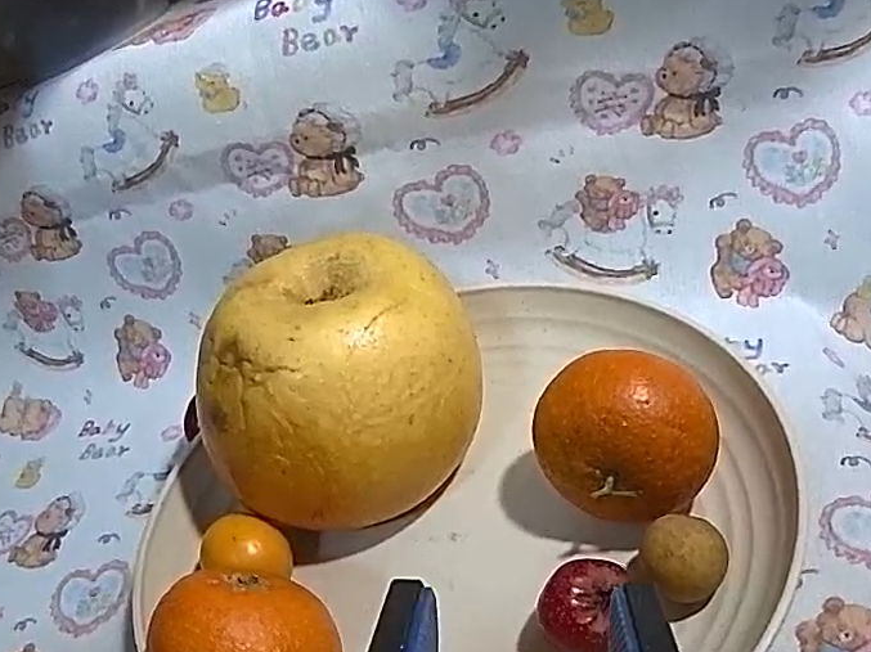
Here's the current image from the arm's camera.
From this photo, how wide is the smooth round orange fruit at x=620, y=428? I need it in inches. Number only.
1.9
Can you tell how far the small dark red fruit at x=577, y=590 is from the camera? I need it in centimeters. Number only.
18.7
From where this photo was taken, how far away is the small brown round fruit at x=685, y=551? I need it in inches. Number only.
7.5
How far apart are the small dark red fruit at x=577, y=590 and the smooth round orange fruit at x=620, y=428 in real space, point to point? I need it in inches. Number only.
1.7
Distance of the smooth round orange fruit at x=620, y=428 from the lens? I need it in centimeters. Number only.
19.9
